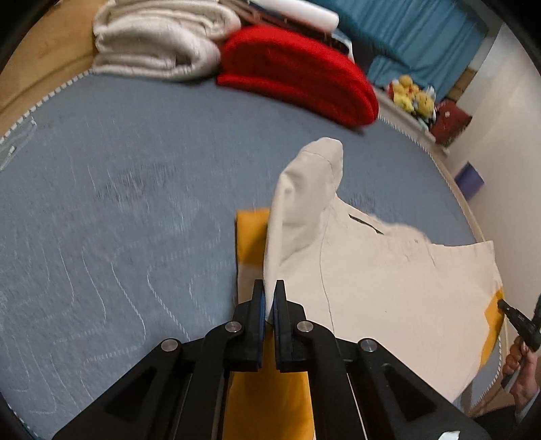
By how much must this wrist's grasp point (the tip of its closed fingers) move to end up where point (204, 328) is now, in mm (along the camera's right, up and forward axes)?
(-70, -72, 72)

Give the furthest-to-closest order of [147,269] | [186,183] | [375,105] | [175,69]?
[375,105] → [175,69] → [186,183] → [147,269]

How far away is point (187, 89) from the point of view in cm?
48.6

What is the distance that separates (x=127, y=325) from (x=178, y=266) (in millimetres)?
95

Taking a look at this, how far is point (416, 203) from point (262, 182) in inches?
20.57

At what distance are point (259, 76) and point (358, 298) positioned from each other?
2.148 feet

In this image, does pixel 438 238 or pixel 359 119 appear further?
pixel 359 119

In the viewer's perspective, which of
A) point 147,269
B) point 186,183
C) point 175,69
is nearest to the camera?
point 147,269

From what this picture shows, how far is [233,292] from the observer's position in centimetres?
23.9

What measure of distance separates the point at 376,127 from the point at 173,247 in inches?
42.09

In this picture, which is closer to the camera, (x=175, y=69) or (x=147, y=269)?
(x=147, y=269)

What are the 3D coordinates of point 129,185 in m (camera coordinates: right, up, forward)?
(-0.212, 0.067, 0.262)

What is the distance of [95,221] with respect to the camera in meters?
0.213

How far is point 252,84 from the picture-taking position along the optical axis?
54.6 centimetres

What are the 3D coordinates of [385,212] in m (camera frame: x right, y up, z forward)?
(0.277, 0.043, 0.444)

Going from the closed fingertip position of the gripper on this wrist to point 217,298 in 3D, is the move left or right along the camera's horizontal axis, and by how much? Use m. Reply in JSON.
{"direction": "left", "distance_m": 0.059}

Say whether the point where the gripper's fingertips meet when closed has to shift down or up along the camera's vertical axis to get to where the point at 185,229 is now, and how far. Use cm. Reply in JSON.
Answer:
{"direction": "up", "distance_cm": 3.6}

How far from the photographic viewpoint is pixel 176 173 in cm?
30.5

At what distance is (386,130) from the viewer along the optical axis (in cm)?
93.0

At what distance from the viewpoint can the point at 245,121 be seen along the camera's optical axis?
461 millimetres

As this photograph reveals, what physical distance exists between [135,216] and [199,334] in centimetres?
17.4

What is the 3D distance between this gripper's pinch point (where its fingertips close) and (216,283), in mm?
126

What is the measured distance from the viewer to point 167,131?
1.165 feet

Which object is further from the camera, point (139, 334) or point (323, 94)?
point (323, 94)

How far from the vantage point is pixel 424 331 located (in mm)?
197

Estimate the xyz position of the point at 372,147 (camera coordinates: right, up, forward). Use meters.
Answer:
(0.381, 0.304, 0.661)

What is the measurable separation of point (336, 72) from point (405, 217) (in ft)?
1.529
